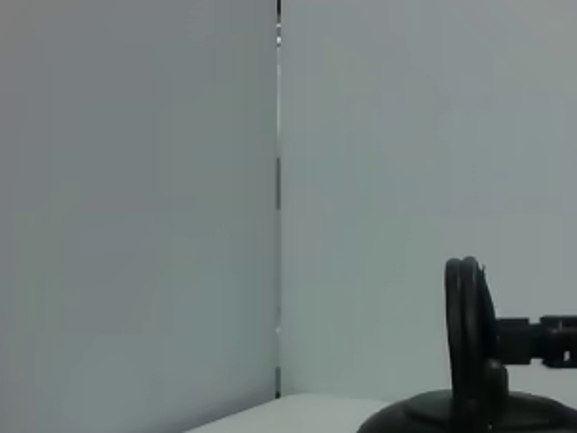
Question: What's the distance to pixel x=353, y=35 from the camera position? (Unit: centimeters) Number only.
Answer: 94.1

Question: Estimate the camera's range to pixel x=365, y=105. (Unit: centimeters) Number only.
Answer: 94.1

Question: Please tell me the depth of pixel x=207, y=95 as seen from the camera. (Unit: centimeters) Number only.
Answer: 87.2

